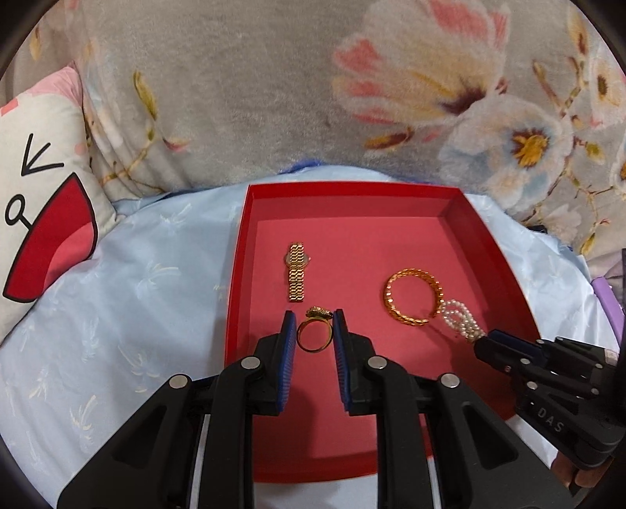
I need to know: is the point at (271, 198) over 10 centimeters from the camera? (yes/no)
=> yes
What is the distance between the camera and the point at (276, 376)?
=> It's about 7 centimeters away.
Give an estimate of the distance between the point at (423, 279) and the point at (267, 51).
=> Best guess: 27 centimeters.
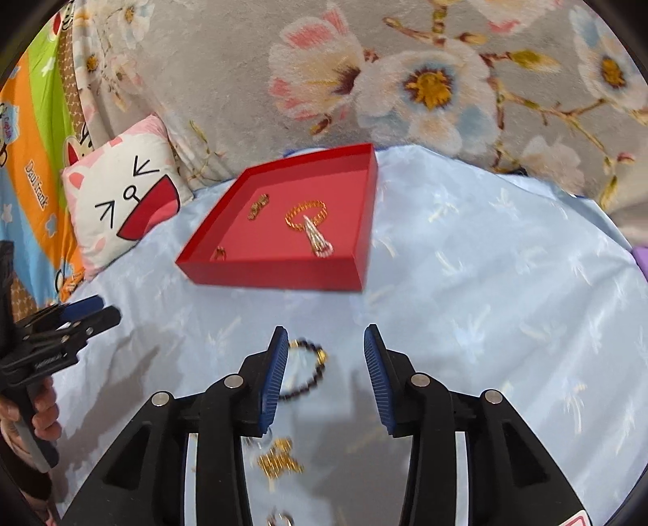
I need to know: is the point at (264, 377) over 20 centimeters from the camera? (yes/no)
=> no
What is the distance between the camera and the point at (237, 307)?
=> It's about 27 centimeters away.
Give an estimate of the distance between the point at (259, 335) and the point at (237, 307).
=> Best guess: 5 centimeters.
